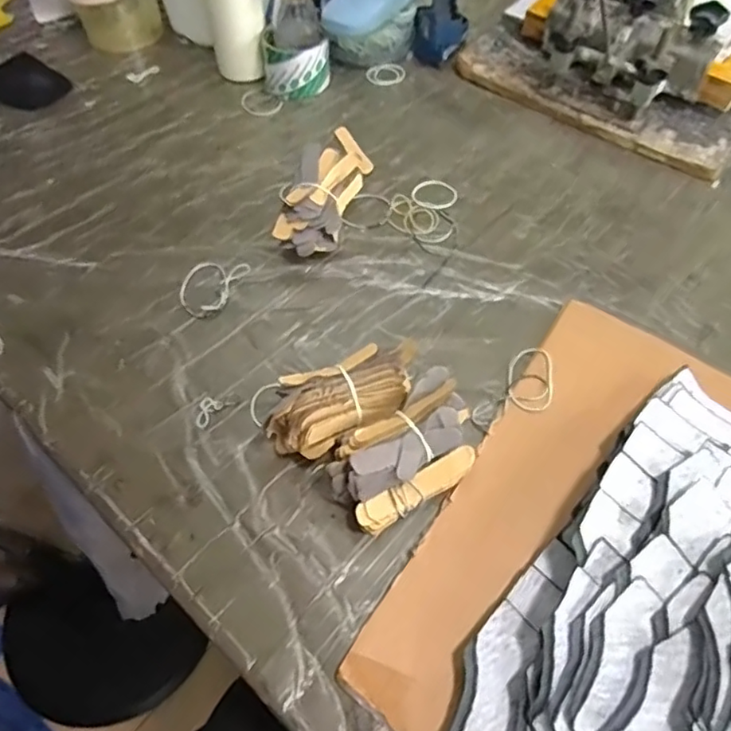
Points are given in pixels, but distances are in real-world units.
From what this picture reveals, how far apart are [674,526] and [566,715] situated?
0.429 feet

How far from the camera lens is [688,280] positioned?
56.2 cm

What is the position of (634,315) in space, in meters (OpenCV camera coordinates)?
(0.245, -0.046, 0.541)

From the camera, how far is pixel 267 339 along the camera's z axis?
52.8 centimetres

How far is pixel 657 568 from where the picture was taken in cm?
36.0

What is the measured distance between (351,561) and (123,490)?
178 mm

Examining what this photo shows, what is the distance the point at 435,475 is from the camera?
1.433 ft

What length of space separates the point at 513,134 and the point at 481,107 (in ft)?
0.213

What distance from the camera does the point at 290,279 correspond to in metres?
0.566

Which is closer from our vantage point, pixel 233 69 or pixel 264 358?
pixel 264 358

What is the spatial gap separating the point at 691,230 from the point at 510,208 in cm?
18.1

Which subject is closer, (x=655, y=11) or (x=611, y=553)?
(x=611, y=553)

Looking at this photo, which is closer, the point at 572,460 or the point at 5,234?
the point at 572,460

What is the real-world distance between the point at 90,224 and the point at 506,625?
1.752ft

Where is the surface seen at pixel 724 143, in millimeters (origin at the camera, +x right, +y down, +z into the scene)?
(399, -247, 652)

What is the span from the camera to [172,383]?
0.501 m

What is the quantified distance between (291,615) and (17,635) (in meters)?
0.929

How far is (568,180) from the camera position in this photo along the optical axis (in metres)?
0.642

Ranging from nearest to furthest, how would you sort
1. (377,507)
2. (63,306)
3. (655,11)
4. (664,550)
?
1. (664,550)
2. (377,507)
3. (63,306)
4. (655,11)

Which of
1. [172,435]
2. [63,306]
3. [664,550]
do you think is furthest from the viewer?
[63,306]

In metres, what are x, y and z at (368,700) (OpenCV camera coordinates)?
(0.002, 0.203, 0.368)

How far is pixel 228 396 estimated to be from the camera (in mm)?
494

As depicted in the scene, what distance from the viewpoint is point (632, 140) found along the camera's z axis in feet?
2.178
